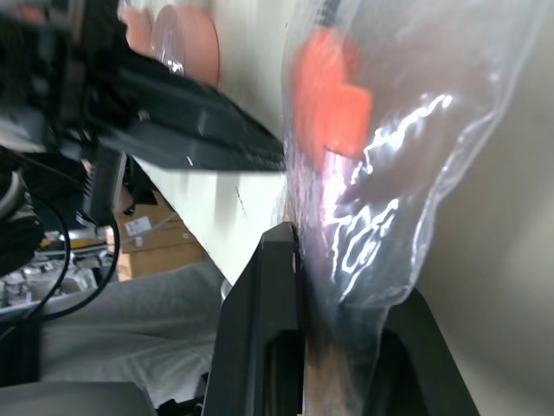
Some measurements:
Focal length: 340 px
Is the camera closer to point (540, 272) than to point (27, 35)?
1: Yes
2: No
1: Yes
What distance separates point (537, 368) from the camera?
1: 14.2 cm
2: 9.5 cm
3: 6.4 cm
3: 6.4 cm
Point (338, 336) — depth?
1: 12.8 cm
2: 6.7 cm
2: 6.7 cm
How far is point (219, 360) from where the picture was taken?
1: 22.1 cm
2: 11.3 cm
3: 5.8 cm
3: 5.8 cm
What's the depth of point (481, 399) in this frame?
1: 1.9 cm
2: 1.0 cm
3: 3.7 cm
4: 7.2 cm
4: 7.2 cm
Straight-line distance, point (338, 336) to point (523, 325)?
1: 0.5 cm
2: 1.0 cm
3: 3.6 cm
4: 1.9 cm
3: 3.6 cm
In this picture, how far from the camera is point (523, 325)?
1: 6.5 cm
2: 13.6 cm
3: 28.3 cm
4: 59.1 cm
1: 6.5 cm
